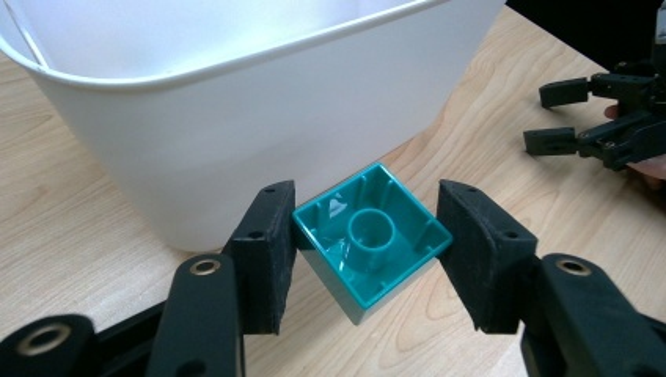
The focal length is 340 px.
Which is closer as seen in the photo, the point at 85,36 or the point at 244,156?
the point at 244,156

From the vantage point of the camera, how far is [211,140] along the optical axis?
125mm

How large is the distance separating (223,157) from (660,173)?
0.329 meters

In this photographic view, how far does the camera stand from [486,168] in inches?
11.70

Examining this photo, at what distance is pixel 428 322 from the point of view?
0.218m

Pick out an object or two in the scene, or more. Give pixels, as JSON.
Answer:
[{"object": "teal building block", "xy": [366, 241]}]

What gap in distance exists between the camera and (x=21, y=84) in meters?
0.266

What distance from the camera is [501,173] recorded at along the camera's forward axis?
0.976ft

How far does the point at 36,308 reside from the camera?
18.8 centimetres

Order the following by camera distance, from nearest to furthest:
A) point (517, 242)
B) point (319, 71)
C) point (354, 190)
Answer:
point (517, 242)
point (354, 190)
point (319, 71)

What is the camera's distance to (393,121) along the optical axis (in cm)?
22.6

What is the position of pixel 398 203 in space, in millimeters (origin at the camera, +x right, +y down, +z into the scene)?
(19, 4, 99)

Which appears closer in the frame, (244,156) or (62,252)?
(244,156)

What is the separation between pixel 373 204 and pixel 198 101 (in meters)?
0.065

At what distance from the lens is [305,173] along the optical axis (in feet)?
0.663

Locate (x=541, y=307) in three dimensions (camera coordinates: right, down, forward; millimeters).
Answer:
(41, 23, 67)

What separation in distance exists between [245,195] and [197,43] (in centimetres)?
17.6

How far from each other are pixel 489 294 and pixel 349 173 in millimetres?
182
